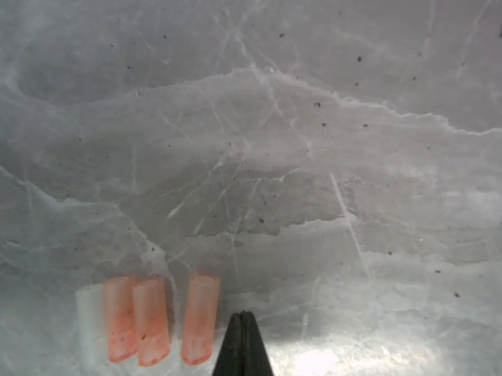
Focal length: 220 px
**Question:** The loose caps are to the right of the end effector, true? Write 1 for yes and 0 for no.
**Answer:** 0

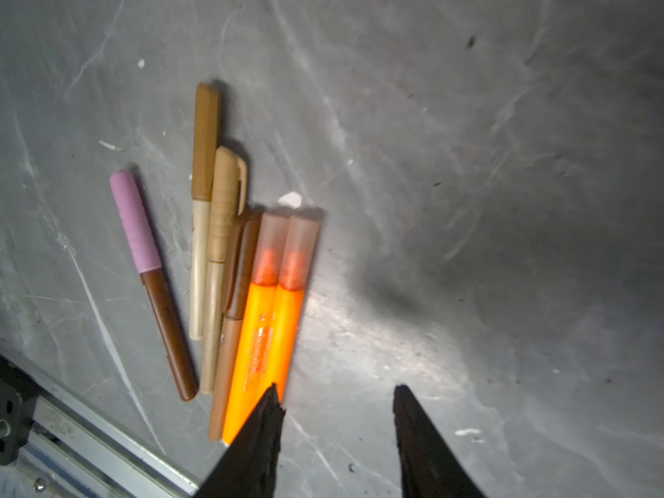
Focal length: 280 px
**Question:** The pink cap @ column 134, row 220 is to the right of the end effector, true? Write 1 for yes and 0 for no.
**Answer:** 0

